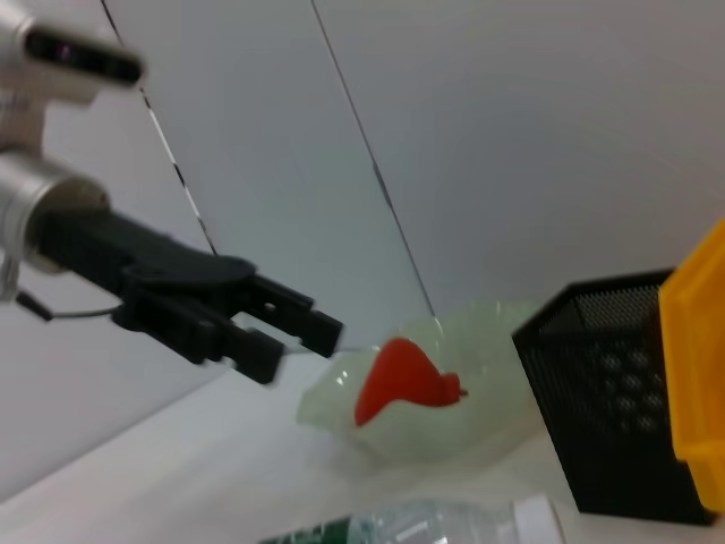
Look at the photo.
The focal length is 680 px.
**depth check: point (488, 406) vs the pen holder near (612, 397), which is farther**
point (488, 406)

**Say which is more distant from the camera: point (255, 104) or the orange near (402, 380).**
point (255, 104)

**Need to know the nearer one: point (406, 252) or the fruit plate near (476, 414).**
the fruit plate near (476, 414)

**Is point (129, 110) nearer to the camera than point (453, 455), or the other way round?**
point (453, 455)

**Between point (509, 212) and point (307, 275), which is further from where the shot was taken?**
point (307, 275)

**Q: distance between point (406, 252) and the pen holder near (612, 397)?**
roughly 40.1 centimeters

